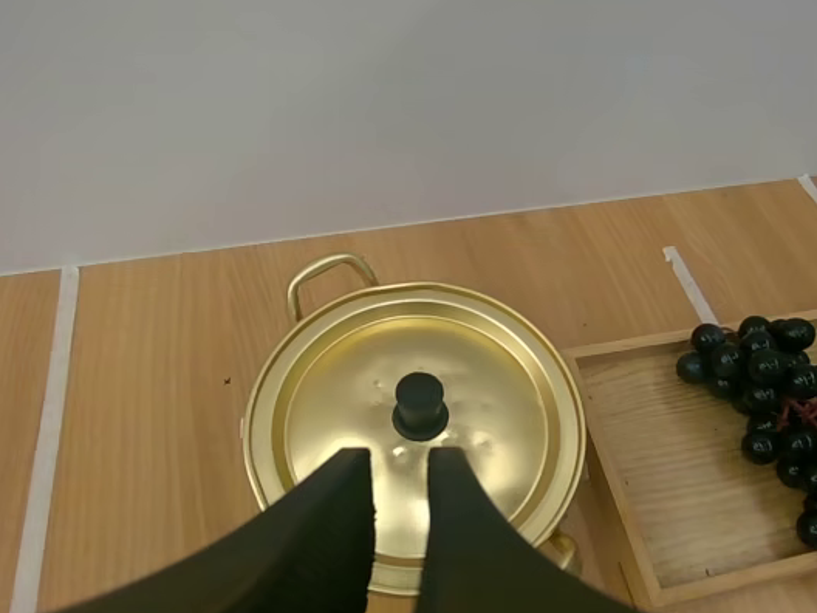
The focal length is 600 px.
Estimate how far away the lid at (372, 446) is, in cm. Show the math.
True size ≈ 16.8 cm
Edges: (255, 493), (566, 370)
Size in pixels = √((566 - 255)² + (493 - 370)²) = 334 px
Distance from the camera = focal length × true size / size in pixels = 600 × 16.8 / 334 = 30.2 cm
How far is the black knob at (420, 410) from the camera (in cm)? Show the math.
True size ≈ 3.3 cm
Edges: (420, 373), (420, 440)
Size in pixels = 440 - 373 = 67 px
Distance from the camera = focal length × true size / size in pixels = 600 × 3.3 / 67 = 29.6 cm
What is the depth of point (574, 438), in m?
0.30
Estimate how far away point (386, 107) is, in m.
0.39
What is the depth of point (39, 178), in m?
0.37
